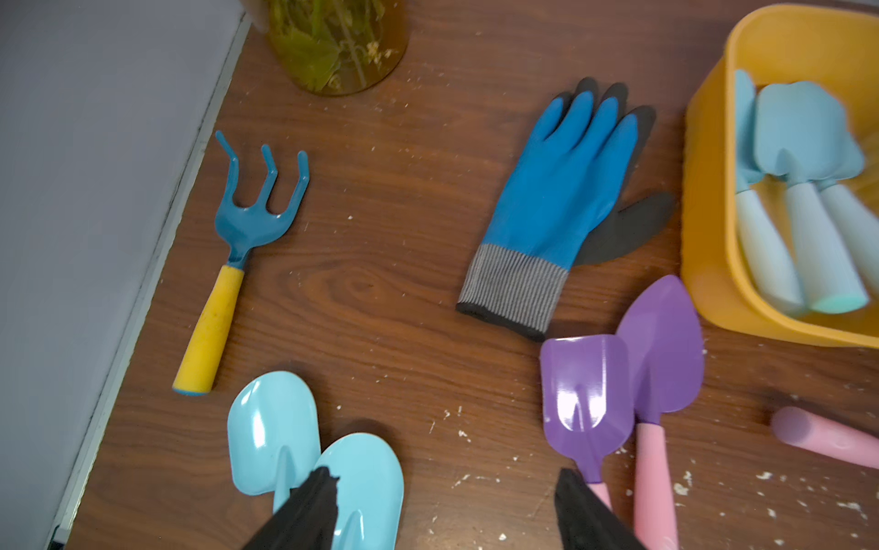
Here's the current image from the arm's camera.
In image coordinates, the gripper lies on the following side of the yellow box at (x=792, y=42): left.
Vertical direction of the blue glove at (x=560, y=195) from the yellow box at (x=792, y=42) in the frame: down
The side of the image the blue glove must move toward to reach the yellow box at (x=792, y=42) is the right.
